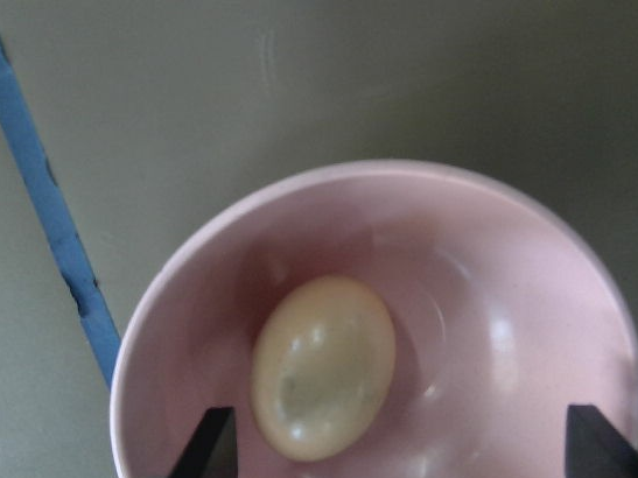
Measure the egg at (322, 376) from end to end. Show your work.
True size ≈ 5.5 cm
Edge pixels: (315, 459), (331, 275)
Size in the image = √((331 − 315)² + (459 − 275)²) = 185 px
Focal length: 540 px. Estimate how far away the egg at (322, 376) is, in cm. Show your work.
Distance = focal length × true size ÷ size in the image = 540 × 5.5 ÷ 185 = 16.1 cm
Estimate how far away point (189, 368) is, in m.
0.15
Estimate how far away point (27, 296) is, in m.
0.18
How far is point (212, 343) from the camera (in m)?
0.16
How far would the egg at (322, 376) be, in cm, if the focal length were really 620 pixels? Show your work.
Distance = focal length × true size ÷ size in the image = 620 × 5.5 ÷ 185 = 18.4 cm
